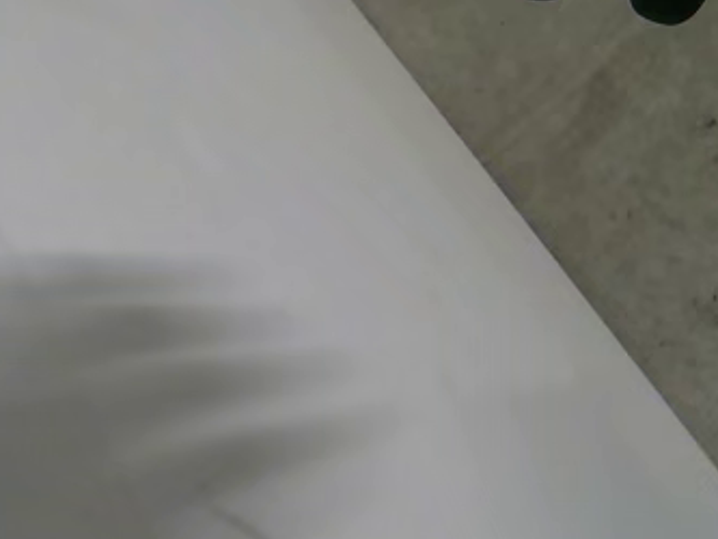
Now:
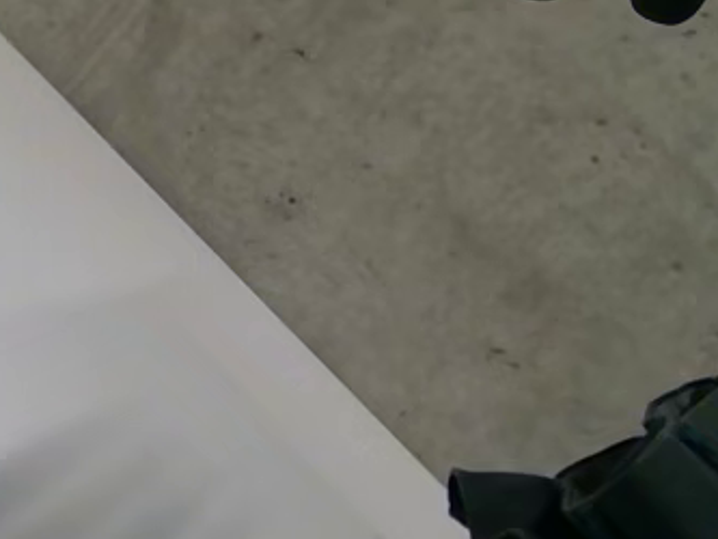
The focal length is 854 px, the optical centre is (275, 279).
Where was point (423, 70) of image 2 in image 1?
out of view
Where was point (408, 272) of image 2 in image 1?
out of view
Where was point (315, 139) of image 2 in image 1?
out of view
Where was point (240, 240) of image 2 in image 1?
[655, 339]
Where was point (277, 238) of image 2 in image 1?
[701, 344]
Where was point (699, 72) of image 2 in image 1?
out of view
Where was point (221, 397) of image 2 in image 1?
[660, 520]
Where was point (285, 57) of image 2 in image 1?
out of view
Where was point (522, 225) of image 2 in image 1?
out of view
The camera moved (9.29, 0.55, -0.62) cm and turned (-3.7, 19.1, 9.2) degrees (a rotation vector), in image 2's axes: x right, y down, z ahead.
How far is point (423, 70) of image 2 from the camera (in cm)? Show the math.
Match in image 1: out of view, so can't triangulate
Depth ≈ 65.7 cm
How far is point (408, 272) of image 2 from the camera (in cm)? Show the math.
Match in image 1: out of view, so can't triangulate
Depth ≈ 68.0 cm
